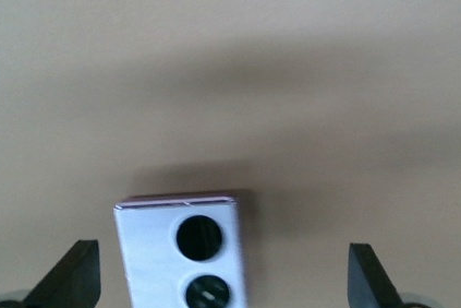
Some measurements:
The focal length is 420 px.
Prompt: What is the distance that the fingertips are from the lilac-white phone at [182, 258]?
Response: 11.0 cm

